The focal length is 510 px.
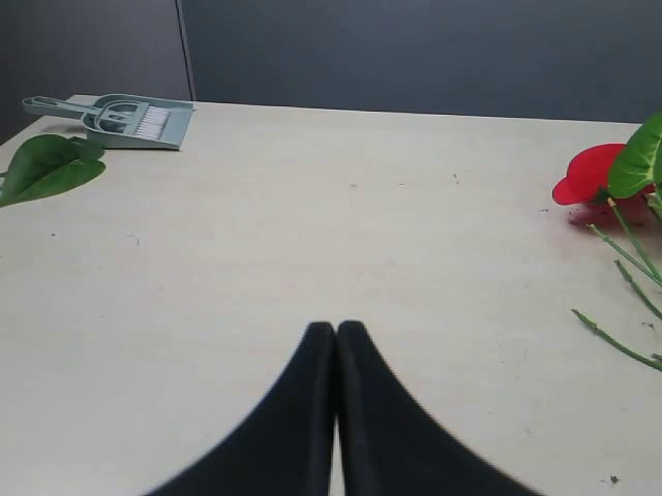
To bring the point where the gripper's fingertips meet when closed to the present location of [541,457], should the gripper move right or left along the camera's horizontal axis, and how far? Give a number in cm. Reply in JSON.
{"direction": "right", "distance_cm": 11.2}

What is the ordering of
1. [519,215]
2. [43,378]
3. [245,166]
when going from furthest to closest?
[245,166], [519,215], [43,378]

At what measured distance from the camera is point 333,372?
93 mm

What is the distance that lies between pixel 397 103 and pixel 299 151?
13.75 inches

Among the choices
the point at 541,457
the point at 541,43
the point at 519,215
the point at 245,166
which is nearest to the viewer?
the point at 541,457

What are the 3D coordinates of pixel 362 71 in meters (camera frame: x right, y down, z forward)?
(0.054, -0.250, 0.833)

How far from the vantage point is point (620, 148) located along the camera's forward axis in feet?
1.361

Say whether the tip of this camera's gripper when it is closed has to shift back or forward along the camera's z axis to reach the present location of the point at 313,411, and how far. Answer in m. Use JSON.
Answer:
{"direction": "back", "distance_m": 0.041}

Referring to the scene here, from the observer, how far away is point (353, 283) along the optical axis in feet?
1.261

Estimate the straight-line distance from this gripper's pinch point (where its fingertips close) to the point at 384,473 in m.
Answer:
0.058

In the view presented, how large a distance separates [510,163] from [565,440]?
328mm

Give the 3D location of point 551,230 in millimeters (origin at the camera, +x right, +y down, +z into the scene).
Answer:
(194, 5, 446)

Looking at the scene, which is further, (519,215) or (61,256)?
(519,215)

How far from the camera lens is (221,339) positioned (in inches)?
13.27

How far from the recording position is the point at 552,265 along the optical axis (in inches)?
16.08

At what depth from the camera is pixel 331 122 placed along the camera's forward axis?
63.0cm

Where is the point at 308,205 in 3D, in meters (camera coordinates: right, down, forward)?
(-0.019, -0.019, 0.475)

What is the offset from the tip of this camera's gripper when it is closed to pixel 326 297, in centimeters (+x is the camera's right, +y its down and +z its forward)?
(-0.4, 2.1, 25.2)

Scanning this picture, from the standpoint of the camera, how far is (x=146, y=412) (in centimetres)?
29.2

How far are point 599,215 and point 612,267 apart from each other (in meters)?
0.075

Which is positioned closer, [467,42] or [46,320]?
[46,320]

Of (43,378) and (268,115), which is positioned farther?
(268,115)

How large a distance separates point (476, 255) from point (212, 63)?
24.53 inches

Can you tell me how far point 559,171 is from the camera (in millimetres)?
536

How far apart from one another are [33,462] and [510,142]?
1.755 ft

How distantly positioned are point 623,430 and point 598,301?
0.109 meters

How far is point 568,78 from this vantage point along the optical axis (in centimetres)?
80.3
